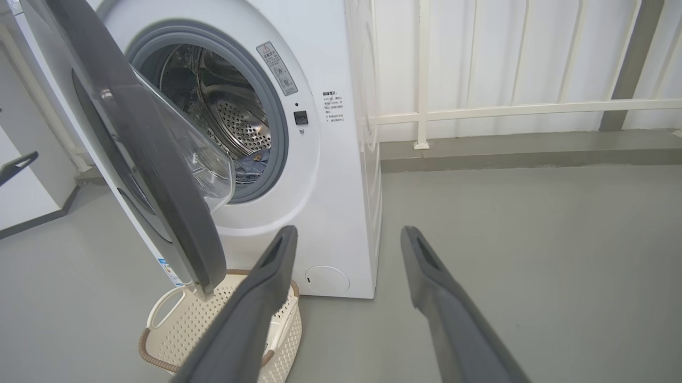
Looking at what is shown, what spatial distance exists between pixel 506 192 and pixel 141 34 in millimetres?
1058

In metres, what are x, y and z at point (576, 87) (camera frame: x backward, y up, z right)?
(-0.954, 0.381, 0.898)

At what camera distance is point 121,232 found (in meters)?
1.061

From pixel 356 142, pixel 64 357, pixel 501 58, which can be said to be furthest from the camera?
pixel 501 58

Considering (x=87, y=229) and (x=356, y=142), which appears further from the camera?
(x=87, y=229)

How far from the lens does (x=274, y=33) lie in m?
0.360

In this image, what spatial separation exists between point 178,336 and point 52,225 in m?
1.289

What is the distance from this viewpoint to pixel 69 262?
92.2cm

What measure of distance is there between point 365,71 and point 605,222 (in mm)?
796

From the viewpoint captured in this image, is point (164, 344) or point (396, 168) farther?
point (396, 168)

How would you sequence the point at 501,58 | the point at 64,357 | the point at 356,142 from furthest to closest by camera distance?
the point at 501,58, the point at 64,357, the point at 356,142

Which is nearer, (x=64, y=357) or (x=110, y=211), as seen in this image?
(x=64, y=357)

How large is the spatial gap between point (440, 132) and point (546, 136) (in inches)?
16.99

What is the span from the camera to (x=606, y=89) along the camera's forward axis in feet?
3.079

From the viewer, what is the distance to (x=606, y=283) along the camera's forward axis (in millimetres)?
537

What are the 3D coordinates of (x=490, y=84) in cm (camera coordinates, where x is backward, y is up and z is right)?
(-100.7, 40.3, 59.0)

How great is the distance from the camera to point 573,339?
1.485ft

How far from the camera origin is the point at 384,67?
102.3 centimetres

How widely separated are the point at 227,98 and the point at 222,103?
0.028 m

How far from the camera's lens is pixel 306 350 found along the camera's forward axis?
1.704ft

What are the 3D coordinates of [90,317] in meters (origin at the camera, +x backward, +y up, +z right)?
(-0.681, -0.353, -0.676)

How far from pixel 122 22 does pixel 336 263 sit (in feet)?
1.799

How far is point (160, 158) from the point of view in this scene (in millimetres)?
209
